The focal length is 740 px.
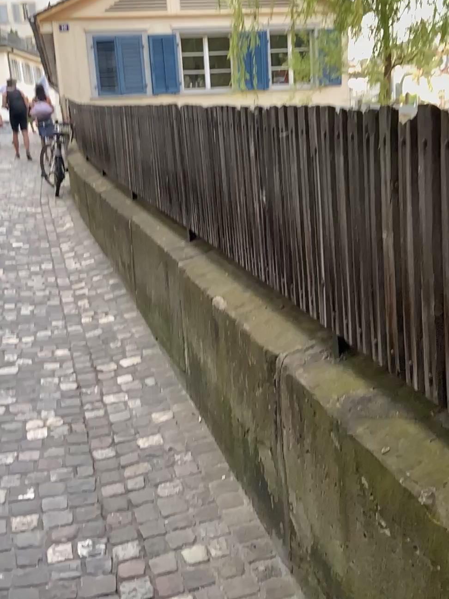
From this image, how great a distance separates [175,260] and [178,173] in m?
0.41

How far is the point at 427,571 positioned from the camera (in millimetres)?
1351

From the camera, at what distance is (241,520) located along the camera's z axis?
8.30 feet

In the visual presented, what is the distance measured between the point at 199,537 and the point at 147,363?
1.61 m

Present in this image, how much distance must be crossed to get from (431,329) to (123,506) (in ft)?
5.32

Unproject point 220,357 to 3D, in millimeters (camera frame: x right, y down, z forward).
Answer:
(-15, 215, 2756)

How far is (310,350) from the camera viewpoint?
2.09 metres

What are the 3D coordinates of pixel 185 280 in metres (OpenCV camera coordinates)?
(-0.17, -0.08, 3.31)

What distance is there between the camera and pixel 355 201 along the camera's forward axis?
1.71m

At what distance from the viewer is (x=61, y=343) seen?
4385 millimetres

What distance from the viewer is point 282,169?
85.4 inches

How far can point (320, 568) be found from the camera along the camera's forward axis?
197 centimetres

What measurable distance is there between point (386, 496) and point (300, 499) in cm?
62

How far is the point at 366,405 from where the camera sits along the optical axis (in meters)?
1.71

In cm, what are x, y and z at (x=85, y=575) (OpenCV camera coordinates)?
(-43, 86, 232)

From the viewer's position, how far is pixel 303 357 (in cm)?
205

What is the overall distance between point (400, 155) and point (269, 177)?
857mm
